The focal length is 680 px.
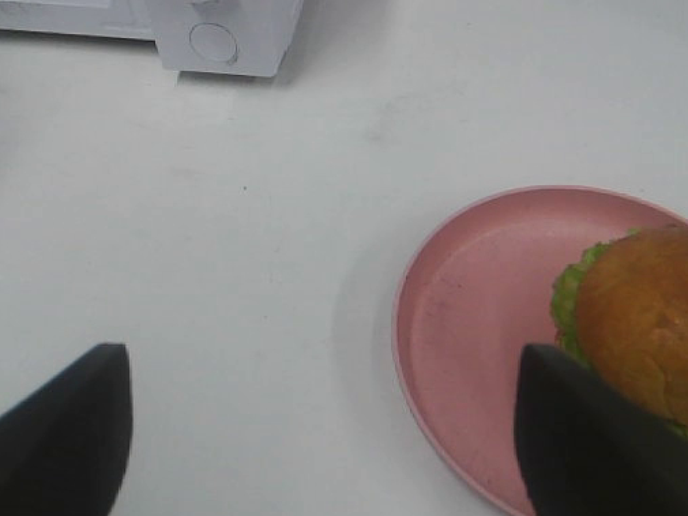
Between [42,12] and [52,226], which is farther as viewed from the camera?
[42,12]

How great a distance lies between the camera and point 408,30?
576 millimetres

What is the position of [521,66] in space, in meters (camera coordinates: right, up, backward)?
(0.142, 0.155, -0.544)

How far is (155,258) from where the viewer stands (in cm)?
43.6

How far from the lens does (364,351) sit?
0.392 m

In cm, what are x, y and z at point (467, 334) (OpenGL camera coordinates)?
(7.0, -4.3, -39.2)

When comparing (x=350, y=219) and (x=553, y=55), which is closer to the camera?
(x=350, y=219)

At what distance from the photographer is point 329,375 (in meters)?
0.384

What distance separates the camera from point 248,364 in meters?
0.389

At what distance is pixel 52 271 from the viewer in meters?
0.431

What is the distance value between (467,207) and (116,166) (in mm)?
253

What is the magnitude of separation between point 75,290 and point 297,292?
13.8 centimetres

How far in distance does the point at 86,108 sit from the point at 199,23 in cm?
11.8

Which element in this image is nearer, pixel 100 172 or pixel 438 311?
pixel 438 311

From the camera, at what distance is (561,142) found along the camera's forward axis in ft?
1.613

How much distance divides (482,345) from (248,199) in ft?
0.606

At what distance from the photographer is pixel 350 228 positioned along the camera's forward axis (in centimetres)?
44.7

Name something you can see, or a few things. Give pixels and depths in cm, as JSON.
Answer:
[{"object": "plate", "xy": [476, 308], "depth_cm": 40.2}, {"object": "burger", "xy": [673, 328], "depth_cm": 26.6}]
